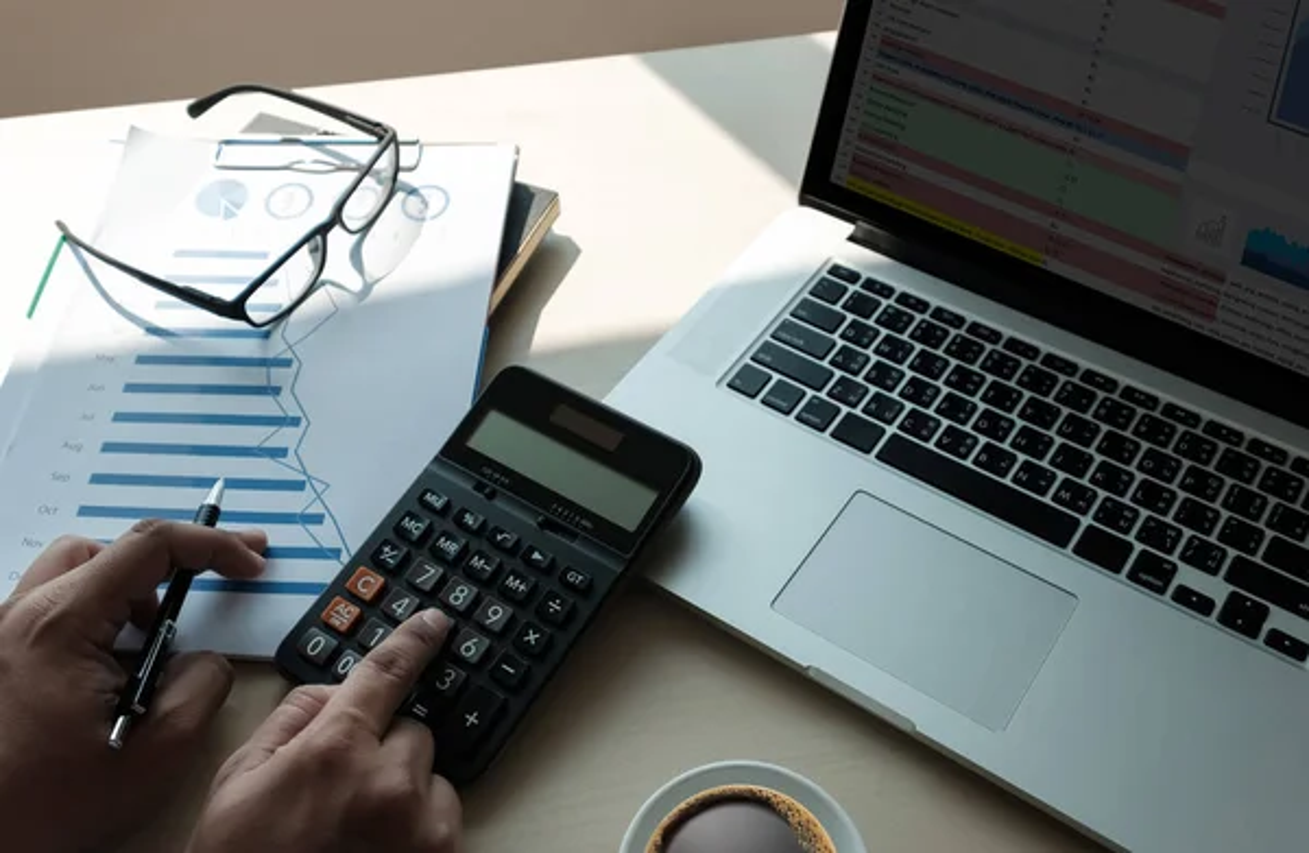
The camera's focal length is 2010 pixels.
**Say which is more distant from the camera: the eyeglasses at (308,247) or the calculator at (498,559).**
The eyeglasses.

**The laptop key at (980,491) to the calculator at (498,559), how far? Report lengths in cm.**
19.8 centimeters.

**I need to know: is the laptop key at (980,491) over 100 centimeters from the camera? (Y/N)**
N.

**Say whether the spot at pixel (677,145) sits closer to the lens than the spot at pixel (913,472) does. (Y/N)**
N.

